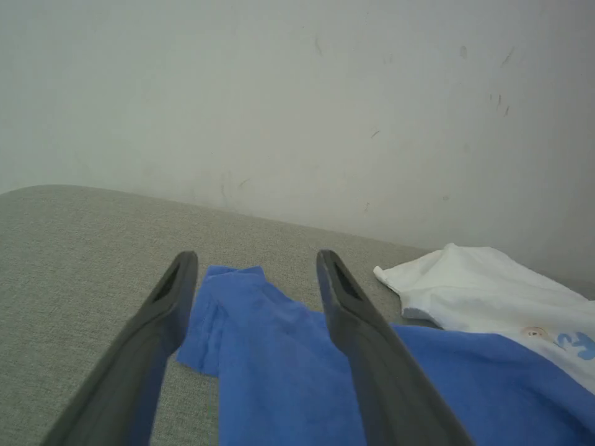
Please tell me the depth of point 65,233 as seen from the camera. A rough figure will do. 31 centimetres.
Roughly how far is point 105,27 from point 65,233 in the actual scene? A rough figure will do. 34 centimetres.
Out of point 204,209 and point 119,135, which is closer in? Point 204,209.
